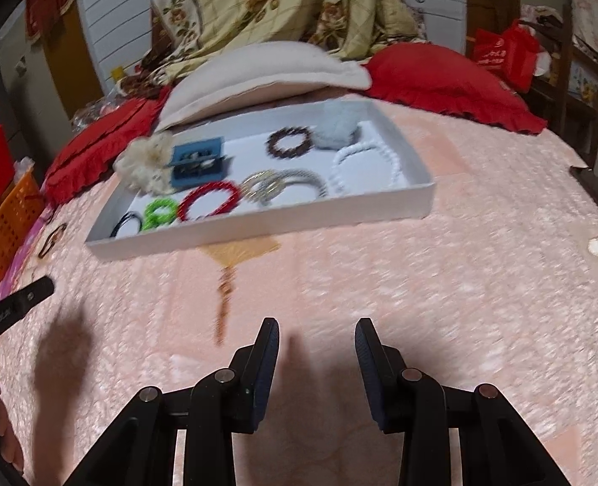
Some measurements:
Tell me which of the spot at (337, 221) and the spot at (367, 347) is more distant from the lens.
The spot at (337, 221)
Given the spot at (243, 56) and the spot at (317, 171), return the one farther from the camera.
The spot at (243, 56)
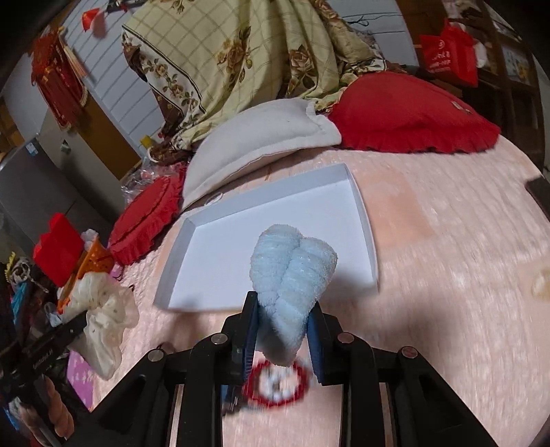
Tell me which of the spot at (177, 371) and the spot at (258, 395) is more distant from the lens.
The spot at (258, 395)
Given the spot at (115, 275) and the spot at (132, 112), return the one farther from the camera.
The spot at (132, 112)
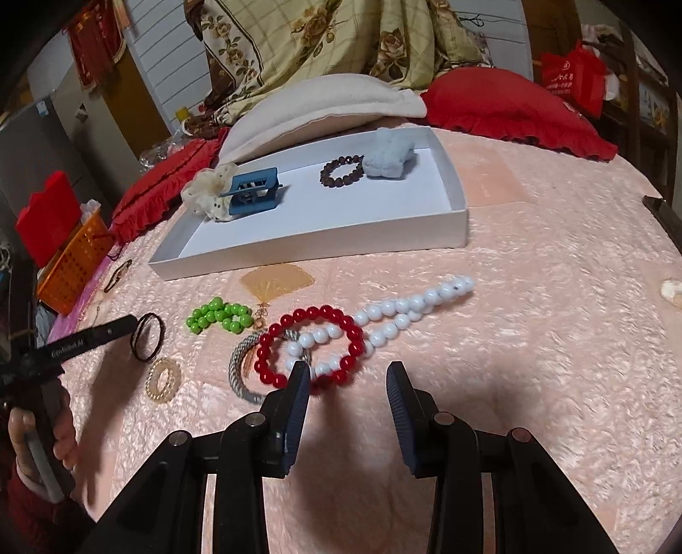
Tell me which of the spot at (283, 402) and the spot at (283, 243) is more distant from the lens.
The spot at (283, 243)
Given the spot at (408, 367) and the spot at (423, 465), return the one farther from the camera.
The spot at (408, 367)
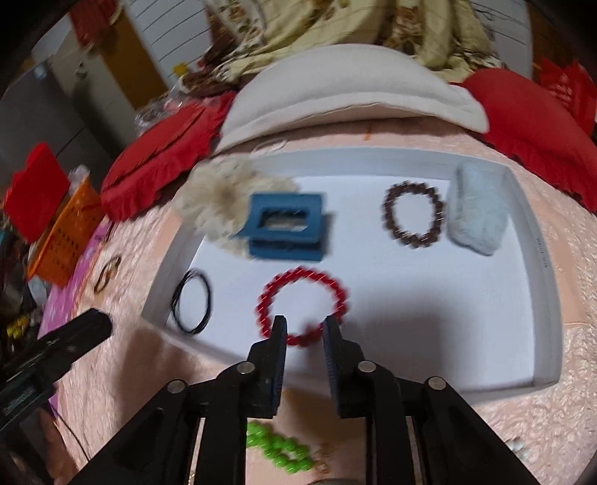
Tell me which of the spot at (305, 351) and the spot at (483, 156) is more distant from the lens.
The spot at (483, 156)
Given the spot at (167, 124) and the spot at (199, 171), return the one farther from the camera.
The spot at (167, 124)
